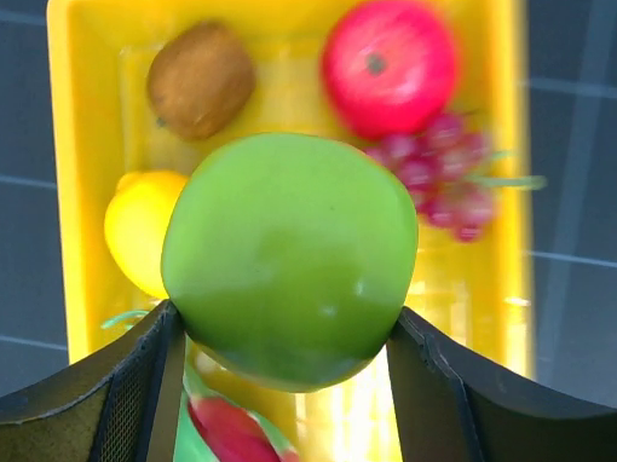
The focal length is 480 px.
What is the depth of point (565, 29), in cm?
29.8
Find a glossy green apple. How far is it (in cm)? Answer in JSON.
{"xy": [289, 259], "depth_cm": 11.5}
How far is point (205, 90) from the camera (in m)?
0.264
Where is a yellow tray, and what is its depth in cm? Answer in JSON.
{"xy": [492, 108], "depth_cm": 24.4}
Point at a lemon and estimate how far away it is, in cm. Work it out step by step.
Location: (142, 229)
Edges: (131, 282), (150, 171)
Size in pixels = √((150 − 131)² + (282 − 171)²) = 113 px
Real size ≈ 6.2 cm
Distance from the camera = focal length × real size ÷ size in pixels = 480 × 6.2 ÷ 113 = 26.3 cm
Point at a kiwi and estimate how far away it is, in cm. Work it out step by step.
Location: (200, 80)
Edges: (155, 114), (246, 49)
Size in pixels = √((246 − 155)² + (114 − 49)²) = 112 px
Real size ≈ 6.4 cm
Distance from the camera = focal length × real size ÷ size in pixels = 480 × 6.4 ÷ 112 = 27.4 cm
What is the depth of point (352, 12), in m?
0.238
